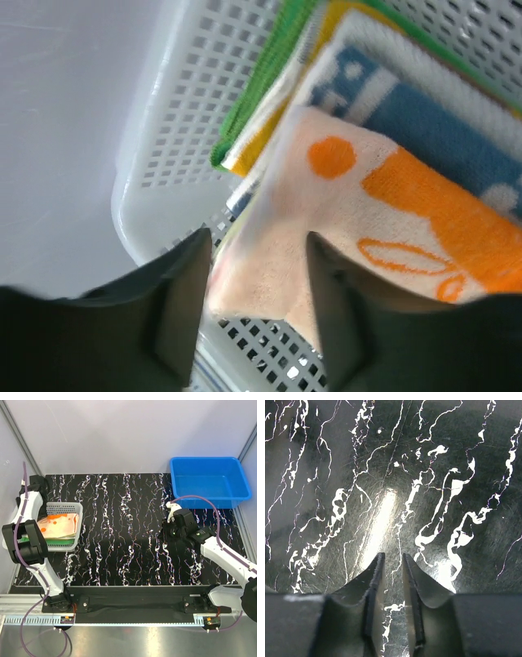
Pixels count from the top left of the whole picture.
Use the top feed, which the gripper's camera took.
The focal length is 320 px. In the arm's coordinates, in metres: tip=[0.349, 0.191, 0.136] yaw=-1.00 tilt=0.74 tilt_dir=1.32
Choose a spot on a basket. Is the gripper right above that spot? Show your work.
Basket: pixel (179, 106)
Where the gripper would land: (266, 234)
Error right in the picture ≈ -0.085 m
Error up in the picture ≈ 0.055 m
Picture right, in the arm's axes = (cos(yaw), sin(yaw)) = (cos(-1.00), sin(-1.00)) = (0.540, -0.841)
Picture up, in the arm's axes = (-sin(yaw), cos(yaw)) = (0.841, 0.540)
Move = error right × picture right + error up × picture up = -0.085 × (0.540, -0.841) + 0.055 × (0.841, 0.540) = (0.000, 0.101) m
Goal = tip + move = (0.349, 0.191) + (0.000, 0.101) = (0.349, 0.292) m
Distance to move = √(0.000² + 0.101²) = 0.101 m
Lined up (within 0.02 m)? 0.101 ≥ 0.02, so no
